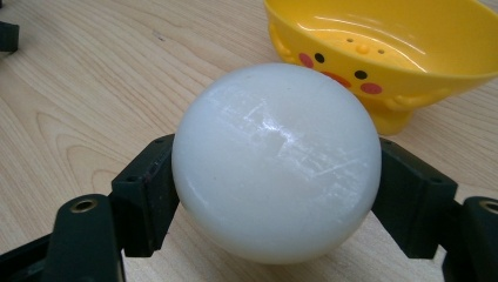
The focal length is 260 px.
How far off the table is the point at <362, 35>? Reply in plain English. Relative to the table, the height of the point at <362, 35> is 2.4 centimeters.
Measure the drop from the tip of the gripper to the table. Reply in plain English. The fingertips are 3.8 centimeters off the table.
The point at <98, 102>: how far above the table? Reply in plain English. Measured up from the table, the point at <98, 102> is at 0.0 centimeters.
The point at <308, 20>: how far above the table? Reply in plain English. The point at <308, 20> is 3.0 centimeters above the table.
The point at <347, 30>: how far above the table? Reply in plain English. Measured up from the table, the point at <347, 30> is at 2.4 centimeters.
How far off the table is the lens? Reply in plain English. The camera is 13.9 centimeters above the table.
